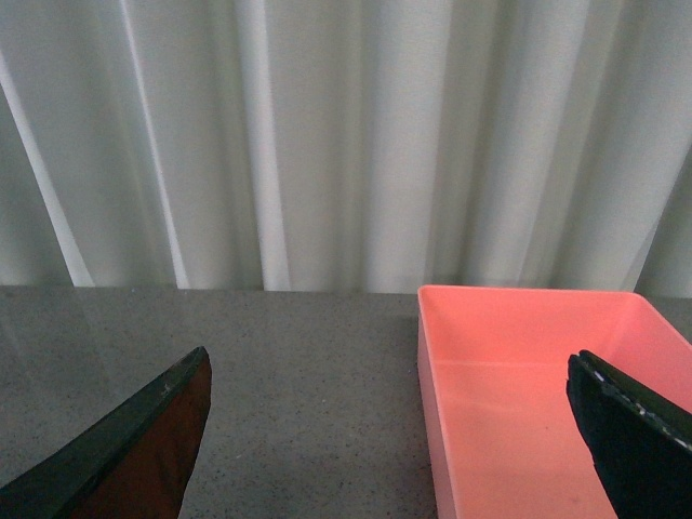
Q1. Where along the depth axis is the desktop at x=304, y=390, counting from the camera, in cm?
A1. 48.1 cm

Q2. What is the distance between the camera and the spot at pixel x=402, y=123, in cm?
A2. 53.5 cm

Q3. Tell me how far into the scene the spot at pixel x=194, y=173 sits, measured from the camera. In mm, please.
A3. 580 mm

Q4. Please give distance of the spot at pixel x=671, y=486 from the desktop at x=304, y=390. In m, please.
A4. 0.435 m

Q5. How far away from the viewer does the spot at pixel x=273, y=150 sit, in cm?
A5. 54.9 cm

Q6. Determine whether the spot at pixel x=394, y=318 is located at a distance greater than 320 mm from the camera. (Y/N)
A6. Y

